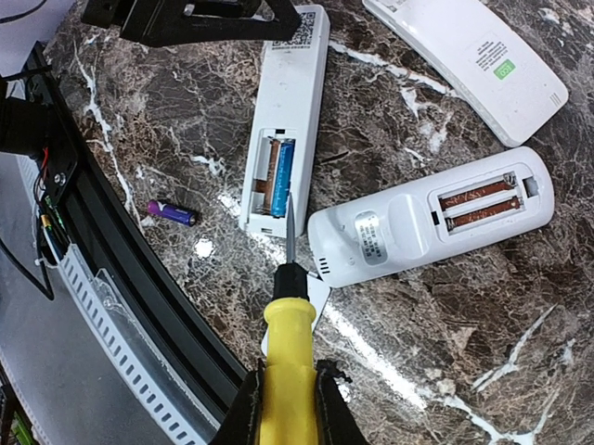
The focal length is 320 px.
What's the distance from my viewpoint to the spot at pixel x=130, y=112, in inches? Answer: Estimated at 9.7 inches.
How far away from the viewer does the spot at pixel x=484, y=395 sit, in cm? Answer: The camera is 15.3 centimetres from the spot at pixel x=484, y=395.
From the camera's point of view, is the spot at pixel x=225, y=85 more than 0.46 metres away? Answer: no
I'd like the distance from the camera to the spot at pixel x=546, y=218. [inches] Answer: That's 5.1 inches.
